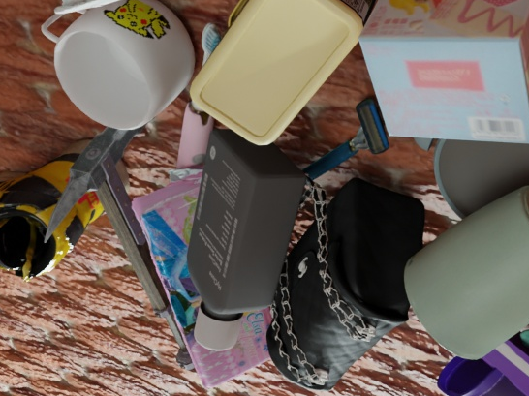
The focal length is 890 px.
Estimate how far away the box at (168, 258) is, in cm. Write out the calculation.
Edges: (171, 170), (248, 370)
Real span ≈ 19.5 cm
Span in the image = √((248 − 171)² + (370 − 170)²) = 214 px
Distance from the camera = focal length × real span ÷ span in the image = 890 × 19.5 ÷ 214 = 81.1 cm
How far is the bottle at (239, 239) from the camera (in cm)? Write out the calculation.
Edges: (260, 145), (218, 350)
Real span ≈ 16.5 cm
Span in the image = √((260 − 218)² + (350 − 145)²) = 209 px
Distance from the camera = focal length × real span ÷ span in the image = 890 × 16.5 ÷ 209 = 70.3 cm
